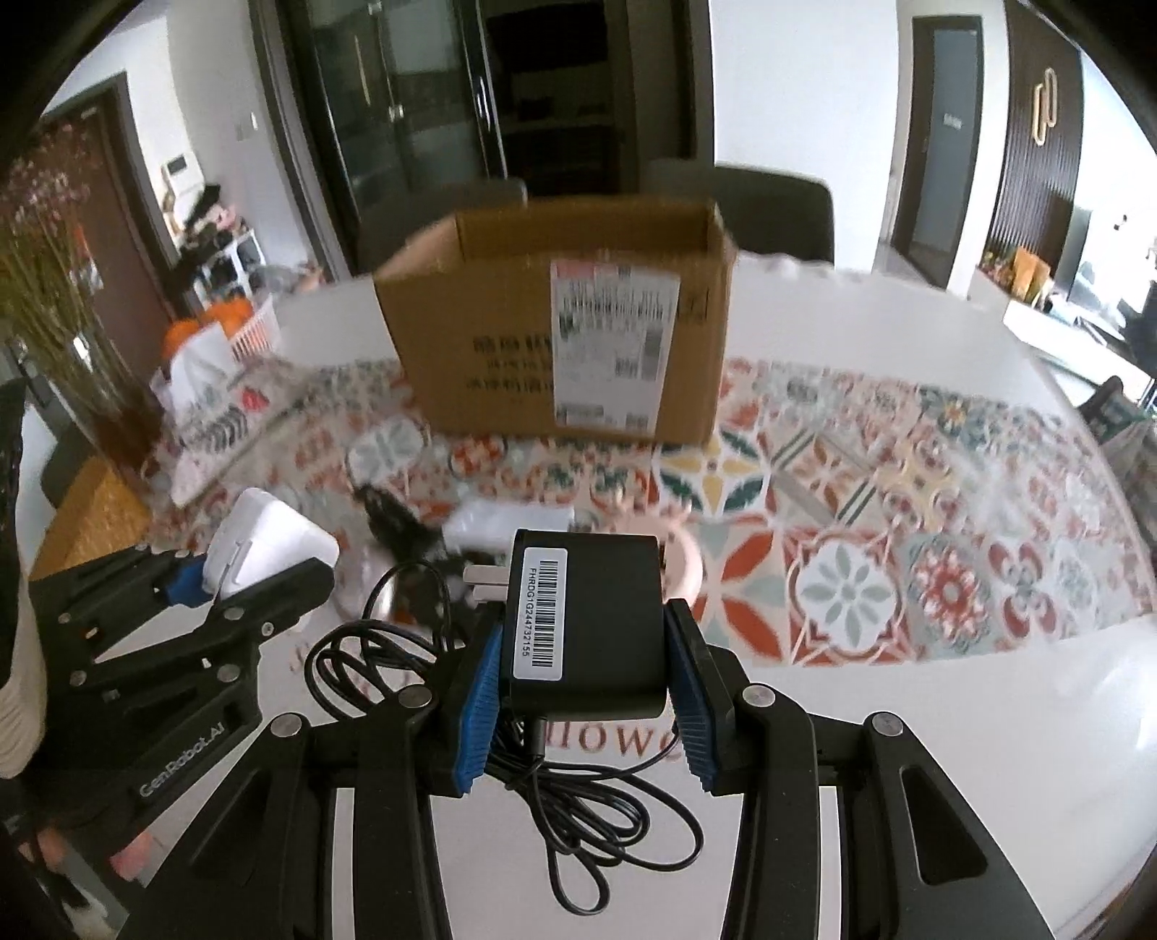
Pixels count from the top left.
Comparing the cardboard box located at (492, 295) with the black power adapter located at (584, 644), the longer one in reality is the cardboard box.
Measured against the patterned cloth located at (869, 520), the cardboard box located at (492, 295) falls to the left in the image.
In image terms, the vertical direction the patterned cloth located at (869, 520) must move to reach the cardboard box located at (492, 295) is up.
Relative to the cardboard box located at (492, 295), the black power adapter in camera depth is closer.
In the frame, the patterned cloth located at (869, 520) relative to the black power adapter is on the right.
